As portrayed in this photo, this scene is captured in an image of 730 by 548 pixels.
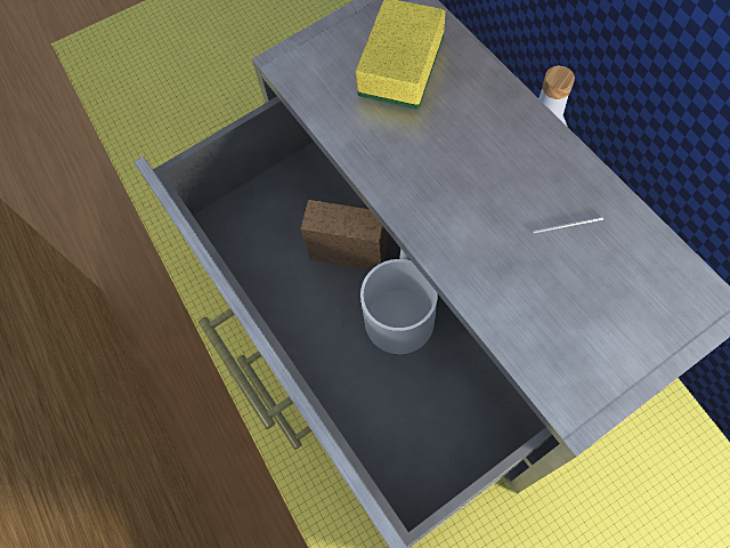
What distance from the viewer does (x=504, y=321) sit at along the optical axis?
1.946ft

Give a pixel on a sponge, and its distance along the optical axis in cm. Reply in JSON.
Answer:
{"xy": [400, 53], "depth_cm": 66.8}

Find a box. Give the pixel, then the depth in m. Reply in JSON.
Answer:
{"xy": [343, 235], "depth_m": 0.709}

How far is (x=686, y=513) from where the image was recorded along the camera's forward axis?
32.10 inches

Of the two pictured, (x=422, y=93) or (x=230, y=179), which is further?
(x=230, y=179)

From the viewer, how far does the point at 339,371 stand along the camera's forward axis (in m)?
0.734

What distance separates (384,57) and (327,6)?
0.556 m

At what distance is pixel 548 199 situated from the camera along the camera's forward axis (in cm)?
63.8

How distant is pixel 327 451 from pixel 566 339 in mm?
225

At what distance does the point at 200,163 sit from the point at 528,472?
487 mm

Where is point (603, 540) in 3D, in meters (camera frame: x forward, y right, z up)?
(0.808, 0.285, -0.317)

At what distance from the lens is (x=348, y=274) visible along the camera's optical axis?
0.778 metres

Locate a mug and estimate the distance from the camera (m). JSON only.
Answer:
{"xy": [398, 306], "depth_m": 0.755}

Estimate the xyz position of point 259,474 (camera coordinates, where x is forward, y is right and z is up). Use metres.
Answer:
(1.665, -0.259, -0.491)

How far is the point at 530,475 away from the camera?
715mm

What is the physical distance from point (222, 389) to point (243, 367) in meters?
0.972

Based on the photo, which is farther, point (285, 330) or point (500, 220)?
point (285, 330)

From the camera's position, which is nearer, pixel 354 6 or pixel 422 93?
pixel 422 93

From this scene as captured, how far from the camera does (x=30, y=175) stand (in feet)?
6.713

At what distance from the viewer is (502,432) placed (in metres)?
0.700
